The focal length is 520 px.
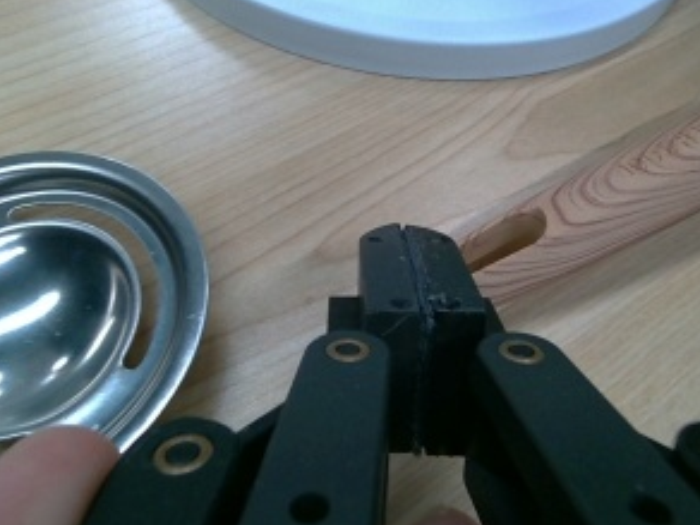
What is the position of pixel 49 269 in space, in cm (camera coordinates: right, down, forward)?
(-5.9, 0.1, 10.2)

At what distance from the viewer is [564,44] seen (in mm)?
146

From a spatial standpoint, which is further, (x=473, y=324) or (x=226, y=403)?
(x=226, y=403)

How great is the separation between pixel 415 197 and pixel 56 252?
8.0 centimetres

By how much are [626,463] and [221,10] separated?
15.1 centimetres

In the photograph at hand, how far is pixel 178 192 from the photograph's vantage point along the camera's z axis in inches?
4.93

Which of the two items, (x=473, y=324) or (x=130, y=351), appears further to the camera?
(x=130, y=351)

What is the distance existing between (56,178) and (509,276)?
0.10m

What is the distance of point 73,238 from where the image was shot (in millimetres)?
106

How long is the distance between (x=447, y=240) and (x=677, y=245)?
0.230 ft

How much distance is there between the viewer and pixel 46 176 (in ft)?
0.36

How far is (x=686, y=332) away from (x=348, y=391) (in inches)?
3.59

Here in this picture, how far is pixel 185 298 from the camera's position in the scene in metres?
0.10

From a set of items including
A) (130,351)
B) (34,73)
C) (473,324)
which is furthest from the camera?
(34,73)

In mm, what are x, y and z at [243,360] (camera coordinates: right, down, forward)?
(-22, 20, 107)

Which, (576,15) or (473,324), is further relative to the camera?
(576,15)

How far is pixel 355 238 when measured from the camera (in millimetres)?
122

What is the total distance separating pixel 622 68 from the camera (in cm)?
15.6

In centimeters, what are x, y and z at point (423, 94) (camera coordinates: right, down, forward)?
(2.0, -4.7, 14.5)

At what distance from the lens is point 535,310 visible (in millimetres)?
116

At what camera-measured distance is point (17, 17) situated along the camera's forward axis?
151 millimetres

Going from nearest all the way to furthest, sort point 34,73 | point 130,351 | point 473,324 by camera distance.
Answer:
1. point 473,324
2. point 130,351
3. point 34,73

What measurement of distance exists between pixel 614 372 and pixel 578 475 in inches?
2.70
